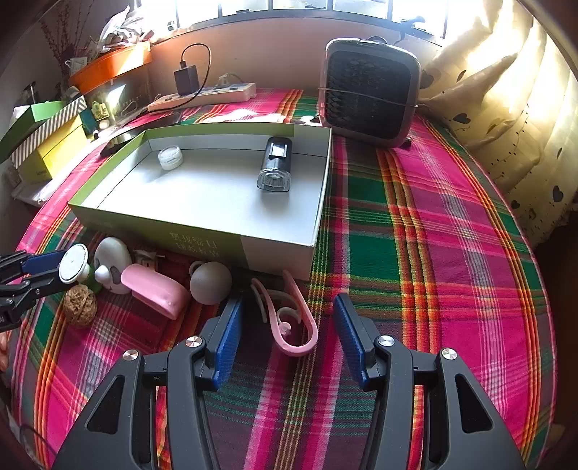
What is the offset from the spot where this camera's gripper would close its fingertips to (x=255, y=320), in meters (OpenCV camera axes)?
(-0.019, 0.008, -0.007)

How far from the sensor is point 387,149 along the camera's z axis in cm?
24.2

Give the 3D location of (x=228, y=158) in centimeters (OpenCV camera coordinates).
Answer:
(-6.3, -9.0, 22.1)

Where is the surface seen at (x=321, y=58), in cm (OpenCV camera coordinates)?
(8.0, -42.9, 38.4)

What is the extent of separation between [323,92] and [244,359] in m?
0.28

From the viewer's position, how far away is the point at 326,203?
0.590ft

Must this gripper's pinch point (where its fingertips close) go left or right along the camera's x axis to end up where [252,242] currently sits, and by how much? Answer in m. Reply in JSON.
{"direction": "left", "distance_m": 0.019}

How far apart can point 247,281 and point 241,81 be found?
0.51 metres

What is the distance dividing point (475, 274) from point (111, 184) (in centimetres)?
37.9

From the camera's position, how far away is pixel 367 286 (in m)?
0.13

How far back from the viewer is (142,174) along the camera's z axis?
0.21m

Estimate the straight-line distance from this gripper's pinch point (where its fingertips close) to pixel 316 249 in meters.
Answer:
0.04

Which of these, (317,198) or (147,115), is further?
(147,115)

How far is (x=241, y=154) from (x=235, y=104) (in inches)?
8.70

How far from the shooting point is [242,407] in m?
0.09

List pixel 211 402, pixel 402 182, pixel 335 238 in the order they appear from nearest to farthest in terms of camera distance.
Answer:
pixel 211 402, pixel 335 238, pixel 402 182

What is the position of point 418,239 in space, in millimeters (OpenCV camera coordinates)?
(105, -3, 156)

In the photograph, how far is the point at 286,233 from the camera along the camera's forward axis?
0.16 m

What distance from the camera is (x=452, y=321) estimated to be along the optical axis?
113mm

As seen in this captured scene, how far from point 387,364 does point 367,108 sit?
247 mm

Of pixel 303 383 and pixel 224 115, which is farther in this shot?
pixel 224 115

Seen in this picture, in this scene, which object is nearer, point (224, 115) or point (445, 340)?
point (445, 340)

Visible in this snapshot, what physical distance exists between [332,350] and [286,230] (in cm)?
8.7

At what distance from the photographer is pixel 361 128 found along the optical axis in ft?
0.75

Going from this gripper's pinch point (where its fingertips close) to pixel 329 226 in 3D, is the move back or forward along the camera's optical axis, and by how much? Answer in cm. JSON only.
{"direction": "forward", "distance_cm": 3.6}

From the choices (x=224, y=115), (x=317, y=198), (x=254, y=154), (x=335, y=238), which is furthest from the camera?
(x=224, y=115)

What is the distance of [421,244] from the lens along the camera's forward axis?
0.15 m
